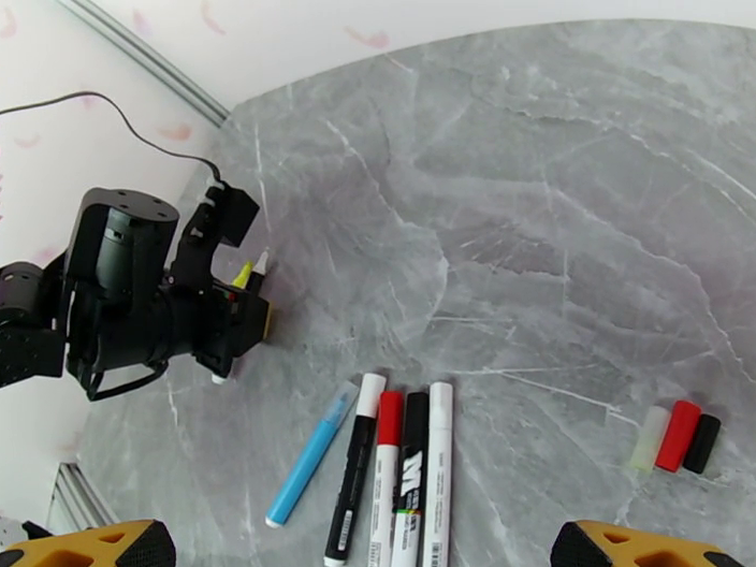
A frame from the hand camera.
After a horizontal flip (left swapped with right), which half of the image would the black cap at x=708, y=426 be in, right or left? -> left
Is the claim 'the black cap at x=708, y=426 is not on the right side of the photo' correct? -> no
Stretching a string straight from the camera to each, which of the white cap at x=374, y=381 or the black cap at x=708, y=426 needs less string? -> the black cap
